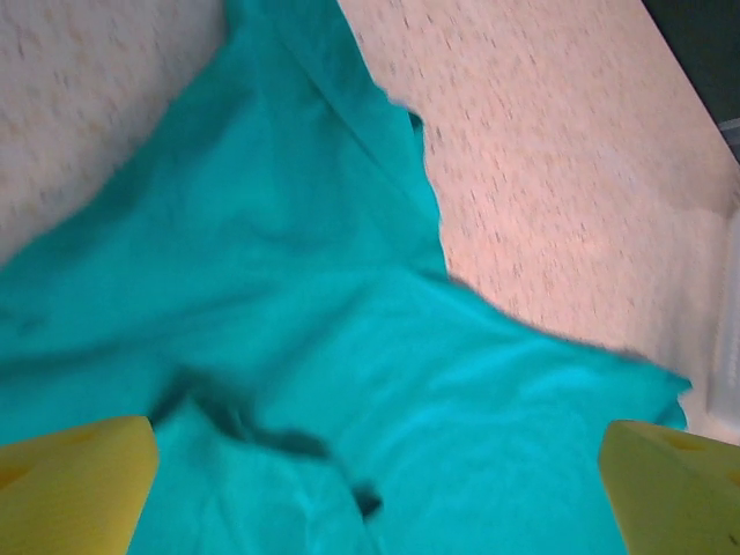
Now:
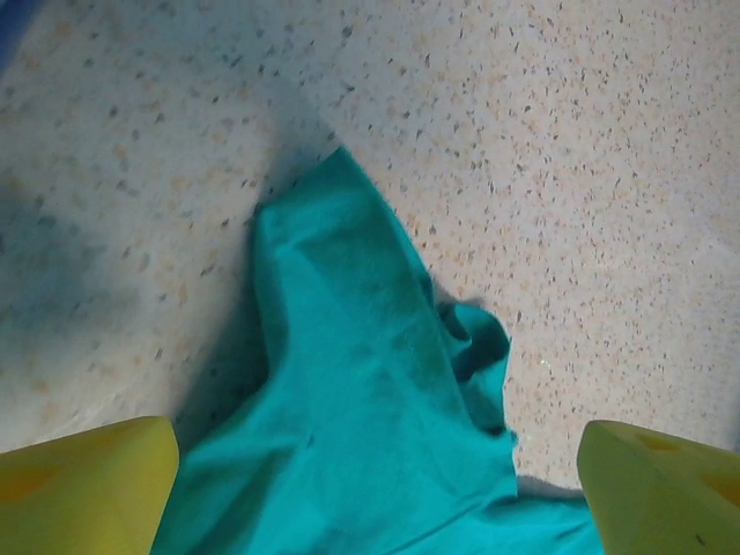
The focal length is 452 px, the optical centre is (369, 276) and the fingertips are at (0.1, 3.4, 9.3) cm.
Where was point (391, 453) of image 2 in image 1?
[333, 184]
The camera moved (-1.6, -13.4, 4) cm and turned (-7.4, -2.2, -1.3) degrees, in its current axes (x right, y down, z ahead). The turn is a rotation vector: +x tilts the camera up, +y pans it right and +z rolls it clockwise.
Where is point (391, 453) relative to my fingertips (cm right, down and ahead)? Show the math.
Same point in image 1: (333, 184)
Lens distortion: small
Corrected for the turn = (333, 184) rotated by (7.4, 2.2, 1.3) degrees = (352, 121)
Disparity in y = 121 - 453 = -332 px
Pixels from centre = 121 - 276 = -155 px
Depth = (focal length · move down - pixels from centre · move ahead) / disparity = (452 · (-13.4) - (-155) · 4) / (-332) = (-6056.8 - (-620)) / (-332) = -5436.8 / (-332) = 16.4 cm
Right of the camera = (x - centre x) · depth / focal length = (391 - 369) · 16.4 / 452 = 0.8 cm
Down from the camera = (y - centre y) · depth / focal length = (453 - 276) · 16.4 / 452 = 6.4 cm
From the fingertips = (right, down, depth) - fingertips = (0.8, 6.4, 16.4) - (0.1, 3.4, 9.3) = (0.7, 3.0, 7.1) cm
Would closing now pinch that exact spot? no
